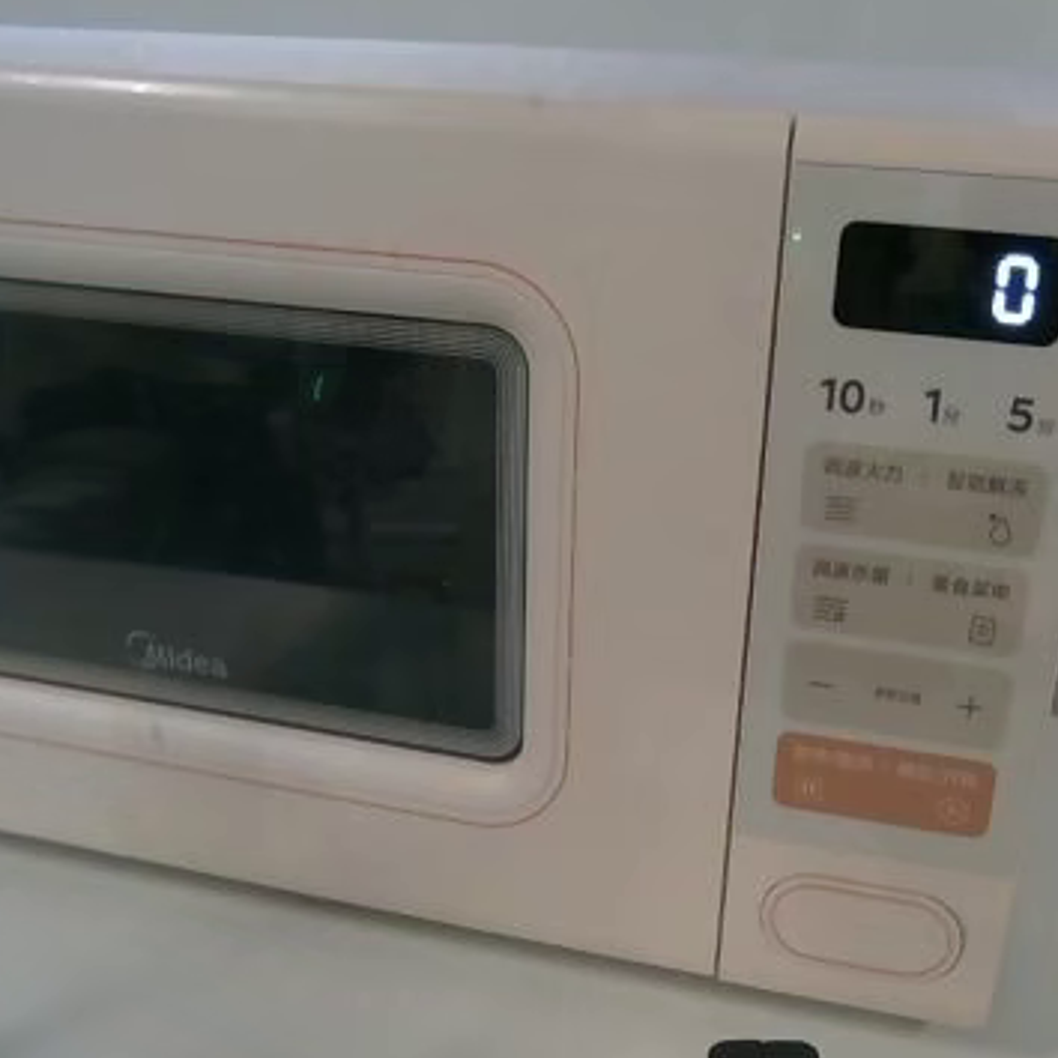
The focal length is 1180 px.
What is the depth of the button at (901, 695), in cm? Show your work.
Real span ≈ 5.7 cm
Edges: (786, 678), (1004, 711)
Apparent span = sqrt((1004 - 786)^2 + (711 - 678)^2) = 220 px
Distance = focal length * real span / apparent span = 1180 * 5.7 / 220 = 30.6 cm
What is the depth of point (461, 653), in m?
0.339
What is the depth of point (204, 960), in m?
0.365
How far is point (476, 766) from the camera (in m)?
0.349
